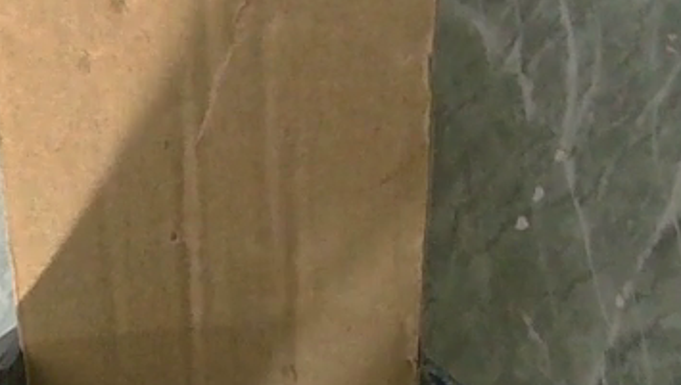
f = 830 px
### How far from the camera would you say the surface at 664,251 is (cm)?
about 22.1 centimeters

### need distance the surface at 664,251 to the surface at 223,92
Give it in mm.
about 154 millimeters

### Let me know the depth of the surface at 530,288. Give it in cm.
about 25.2 centimeters

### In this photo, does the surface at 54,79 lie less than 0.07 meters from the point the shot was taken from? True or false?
false

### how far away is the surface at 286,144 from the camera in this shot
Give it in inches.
about 4.2 inches

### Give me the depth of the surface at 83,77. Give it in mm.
about 104 millimeters

